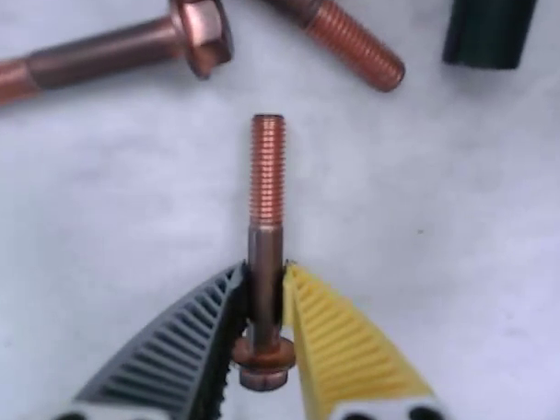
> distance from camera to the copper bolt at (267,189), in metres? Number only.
0.113
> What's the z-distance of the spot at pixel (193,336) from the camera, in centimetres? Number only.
9.6
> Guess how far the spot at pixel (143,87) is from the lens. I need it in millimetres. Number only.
116
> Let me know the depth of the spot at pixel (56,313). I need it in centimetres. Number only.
14.8
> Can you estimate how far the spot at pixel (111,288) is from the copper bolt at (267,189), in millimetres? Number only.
72
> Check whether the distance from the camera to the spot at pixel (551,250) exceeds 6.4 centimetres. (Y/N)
Y.
